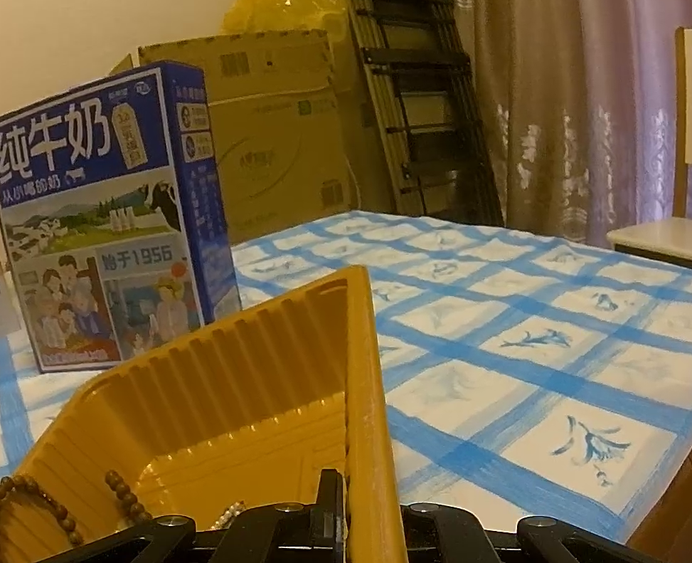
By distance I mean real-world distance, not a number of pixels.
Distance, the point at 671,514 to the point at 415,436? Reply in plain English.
The direct distance between the point at 671,514 and the point at 415,436 works out to 179 millimeters.

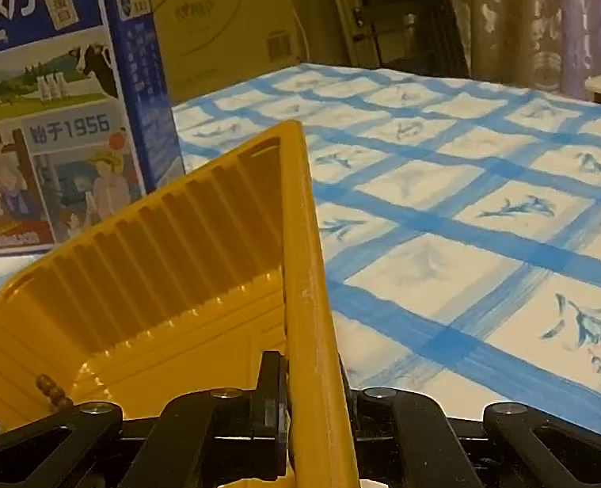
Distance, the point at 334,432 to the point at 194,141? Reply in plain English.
The direct distance between the point at 334,432 and the point at 194,141 works out to 689 millimeters.

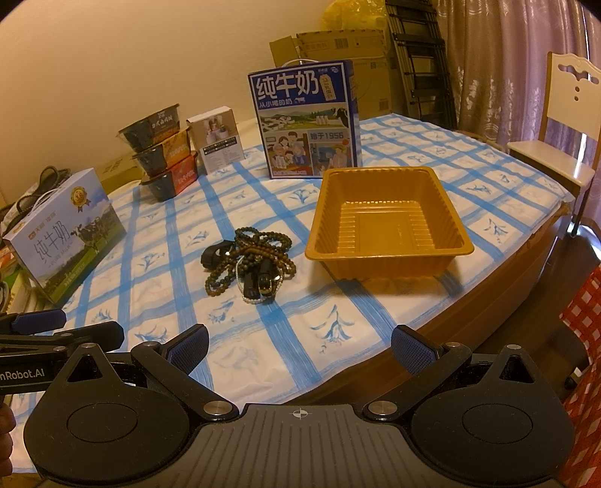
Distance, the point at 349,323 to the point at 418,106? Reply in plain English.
The direct distance between the point at 349,323 and the point at 418,106 works out to 1679 millimeters.

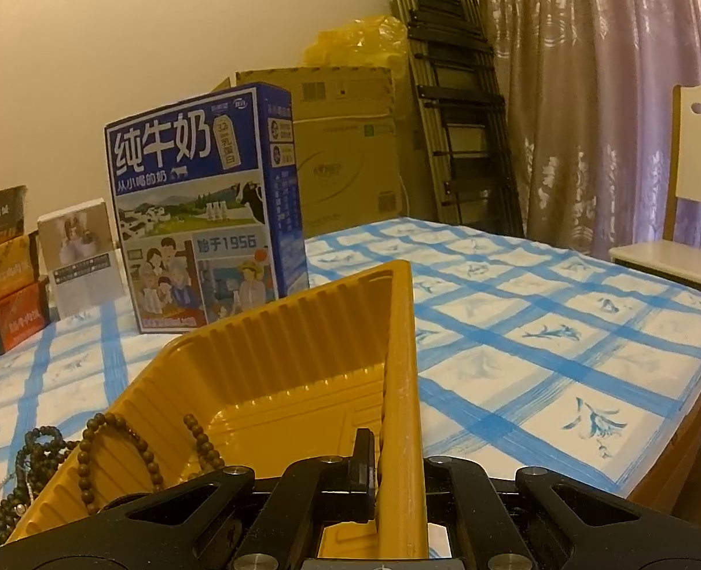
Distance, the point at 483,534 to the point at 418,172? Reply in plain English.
The direct distance between the point at 483,534 and the point at 418,172 works out to 1569 millimeters.

